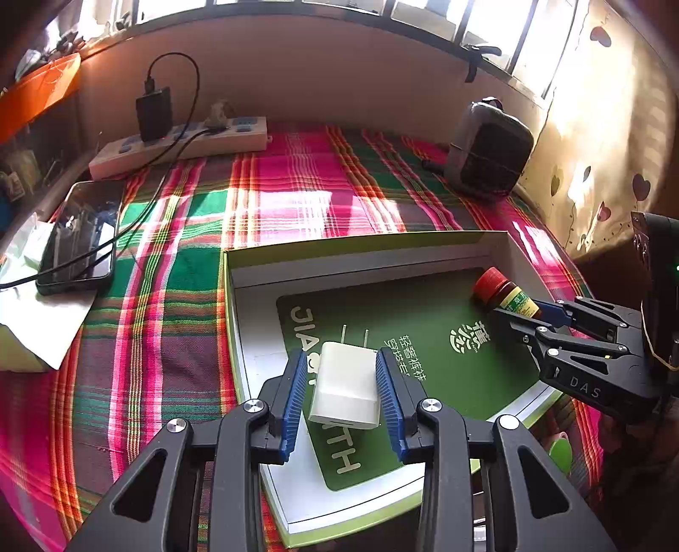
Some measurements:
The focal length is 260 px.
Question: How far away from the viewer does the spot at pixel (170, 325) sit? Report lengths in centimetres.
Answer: 13.7 centimetres.

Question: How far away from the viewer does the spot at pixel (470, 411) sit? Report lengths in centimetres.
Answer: 14.0 centimetres.

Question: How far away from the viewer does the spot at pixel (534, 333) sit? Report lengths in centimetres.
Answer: 13.7 centimetres.

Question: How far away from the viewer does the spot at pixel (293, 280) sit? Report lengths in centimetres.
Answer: 17.0 centimetres.

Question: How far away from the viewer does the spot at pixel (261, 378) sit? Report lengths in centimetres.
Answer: 13.2 centimetres.

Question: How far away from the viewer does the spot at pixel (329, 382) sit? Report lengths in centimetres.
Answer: 11.8 centimetres.

